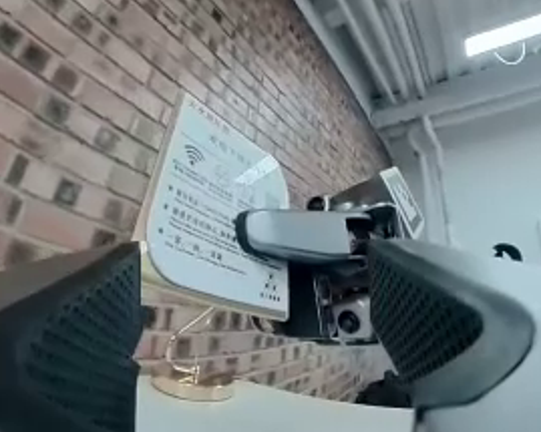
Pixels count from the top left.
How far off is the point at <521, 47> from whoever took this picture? 2.098 m
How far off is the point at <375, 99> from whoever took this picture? 2.868 m
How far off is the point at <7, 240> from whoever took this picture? 0.394 m
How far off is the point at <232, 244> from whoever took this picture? 0.186 m
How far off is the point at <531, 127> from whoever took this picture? 2.497 m
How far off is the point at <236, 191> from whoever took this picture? 0.197 m
